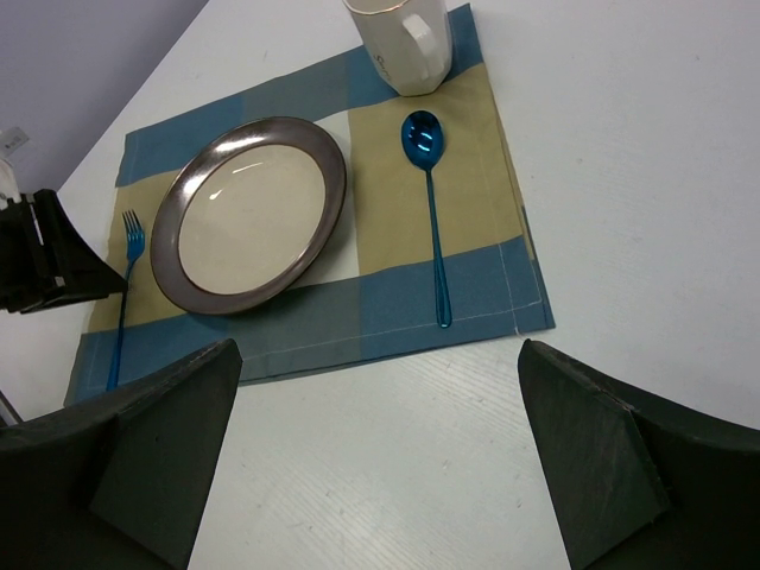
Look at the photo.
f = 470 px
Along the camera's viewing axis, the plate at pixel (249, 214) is 0.479 m out.
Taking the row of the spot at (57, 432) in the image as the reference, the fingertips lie above it.
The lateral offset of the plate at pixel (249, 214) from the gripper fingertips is 0.131 m left.
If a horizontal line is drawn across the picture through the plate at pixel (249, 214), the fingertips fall below it.
